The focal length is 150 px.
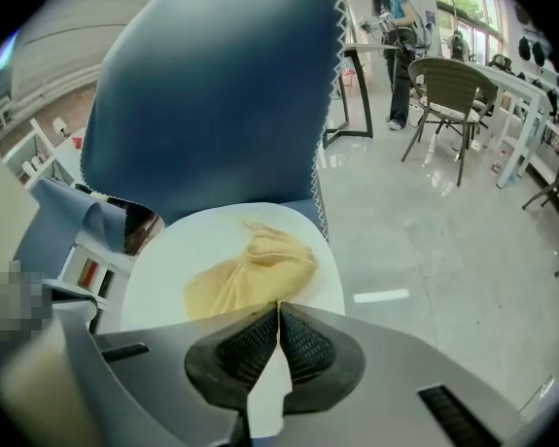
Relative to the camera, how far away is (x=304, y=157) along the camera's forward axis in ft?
0.57

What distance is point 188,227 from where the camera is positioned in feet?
0.82

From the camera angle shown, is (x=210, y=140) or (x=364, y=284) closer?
(x=210, y=140)

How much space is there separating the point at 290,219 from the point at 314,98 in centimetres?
13.6

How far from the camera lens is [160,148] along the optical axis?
0.17 metres

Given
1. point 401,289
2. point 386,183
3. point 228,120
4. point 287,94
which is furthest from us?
point 386,183

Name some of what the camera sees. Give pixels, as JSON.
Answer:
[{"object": "yellow cloth", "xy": [247, 273]}]

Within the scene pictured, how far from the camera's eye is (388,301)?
43.6 centimetres

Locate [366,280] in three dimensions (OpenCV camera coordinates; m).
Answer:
(0.346, 0.220, 0.507)

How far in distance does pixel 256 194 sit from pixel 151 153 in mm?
186

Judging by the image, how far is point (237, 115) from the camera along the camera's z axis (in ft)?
0.45

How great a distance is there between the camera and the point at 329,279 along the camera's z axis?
0.430 ft

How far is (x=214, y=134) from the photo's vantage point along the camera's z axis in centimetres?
15.7

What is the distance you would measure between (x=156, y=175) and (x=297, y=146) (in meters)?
0.24

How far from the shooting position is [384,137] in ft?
3.57

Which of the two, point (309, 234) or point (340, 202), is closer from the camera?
point (309, 234)

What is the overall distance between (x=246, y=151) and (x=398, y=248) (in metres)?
0.70

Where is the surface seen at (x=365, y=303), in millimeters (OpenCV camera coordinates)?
(321, 295, 460)
